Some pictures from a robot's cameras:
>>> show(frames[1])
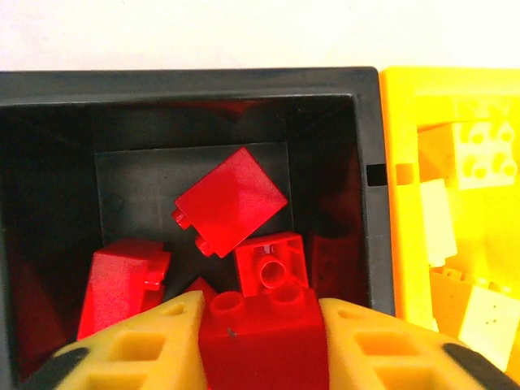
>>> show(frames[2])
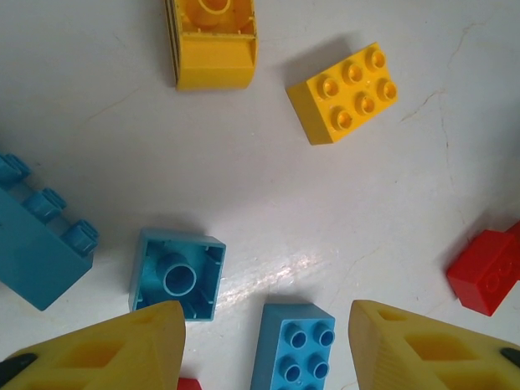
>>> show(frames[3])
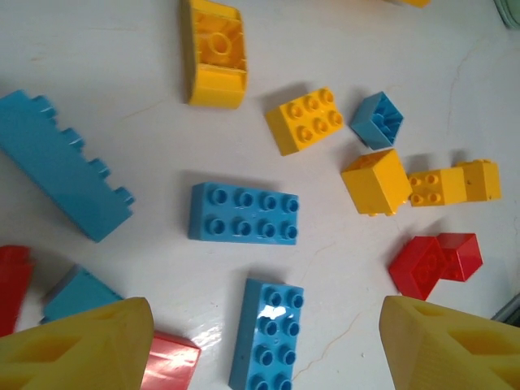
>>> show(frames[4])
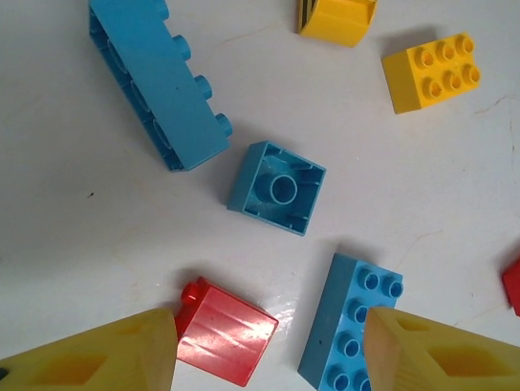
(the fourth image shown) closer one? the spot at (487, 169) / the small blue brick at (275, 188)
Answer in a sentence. For the spot at (487, 169) versus the small blue brick at (275, 188), closer to the camera is the small blue brick at (275, 188).
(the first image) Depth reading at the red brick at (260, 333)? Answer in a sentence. The distance from the camera to the red brick at (260, 333) is 7.2 centimeters.
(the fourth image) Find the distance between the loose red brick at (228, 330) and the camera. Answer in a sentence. The image puts the loose red brick at (228, 330) at a depth of 15.8 centimeters.
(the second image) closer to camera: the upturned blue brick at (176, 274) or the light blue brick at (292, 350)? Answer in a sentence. In the comparison between the upturned blue brick at (176, 274) and the light blue brick at (292, 350), the closer to the camera is the upturned blue brick.
